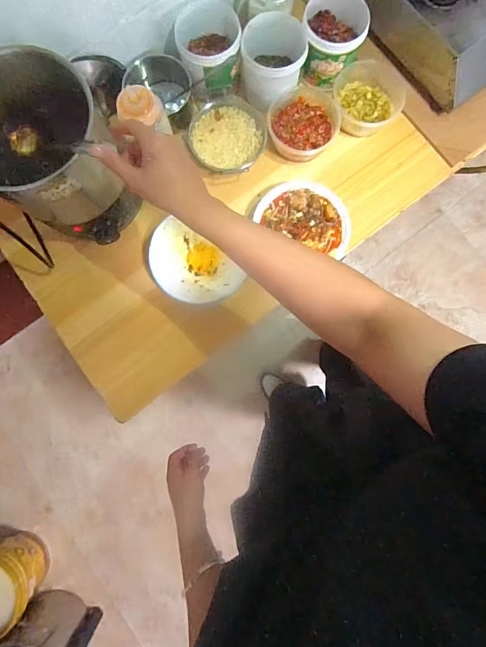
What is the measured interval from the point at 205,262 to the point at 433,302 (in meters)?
1.092

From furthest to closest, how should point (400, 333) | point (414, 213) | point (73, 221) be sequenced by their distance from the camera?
point (414, 213) → point (73, 221) → point (400, 333)

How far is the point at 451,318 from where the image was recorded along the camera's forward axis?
143.0 centimetres

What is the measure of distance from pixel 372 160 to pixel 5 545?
1.496 m

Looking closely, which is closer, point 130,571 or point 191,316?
point 191,316

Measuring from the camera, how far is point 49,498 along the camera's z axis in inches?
55.51

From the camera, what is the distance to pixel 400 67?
2.289 ft

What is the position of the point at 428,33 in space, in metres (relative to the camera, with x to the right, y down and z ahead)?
(0.322, -0.503, 0.604)

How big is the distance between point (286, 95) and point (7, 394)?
52.73 inches

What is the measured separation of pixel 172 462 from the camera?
650 mm

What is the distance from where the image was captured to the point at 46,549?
139.2 centimetres

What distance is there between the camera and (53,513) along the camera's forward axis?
4.626 feet

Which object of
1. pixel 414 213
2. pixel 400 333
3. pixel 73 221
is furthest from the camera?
pixel 414 213

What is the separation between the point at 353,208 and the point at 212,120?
31.6cm

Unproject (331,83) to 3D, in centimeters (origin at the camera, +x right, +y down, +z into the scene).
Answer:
(16.8, -45.6, 67.5)

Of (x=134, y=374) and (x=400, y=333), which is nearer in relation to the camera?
(x=400, y=333)

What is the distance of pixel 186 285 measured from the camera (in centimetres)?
67.5

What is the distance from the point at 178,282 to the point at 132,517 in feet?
3.585

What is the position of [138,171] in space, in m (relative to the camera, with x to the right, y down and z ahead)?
(-0.109, -0.161, 0.389)

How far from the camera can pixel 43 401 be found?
4.647 ft

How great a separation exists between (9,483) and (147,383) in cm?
103.4

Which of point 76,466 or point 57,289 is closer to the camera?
point 57,289

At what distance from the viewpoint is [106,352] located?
0.708m
